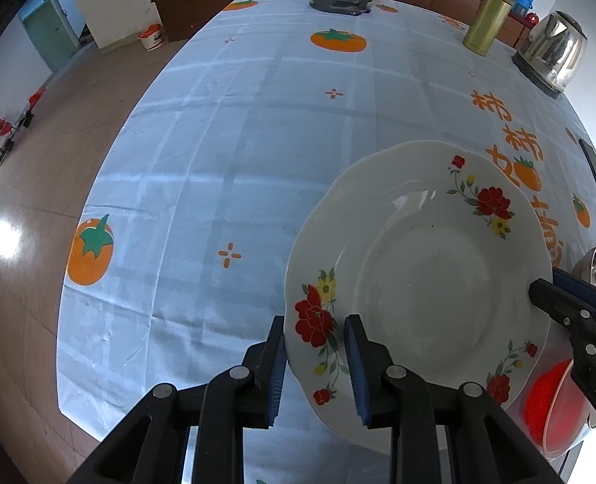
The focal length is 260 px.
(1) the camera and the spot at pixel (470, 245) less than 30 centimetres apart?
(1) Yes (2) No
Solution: (1) Yes
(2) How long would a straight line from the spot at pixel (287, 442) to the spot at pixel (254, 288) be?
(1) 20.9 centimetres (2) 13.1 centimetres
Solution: (2) 13.1 centimetres
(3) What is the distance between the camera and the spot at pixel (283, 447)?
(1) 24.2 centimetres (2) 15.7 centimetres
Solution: (2) 15.7 centimetres
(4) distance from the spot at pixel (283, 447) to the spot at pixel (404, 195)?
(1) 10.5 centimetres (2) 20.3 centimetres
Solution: (2) 20.3 centimetres
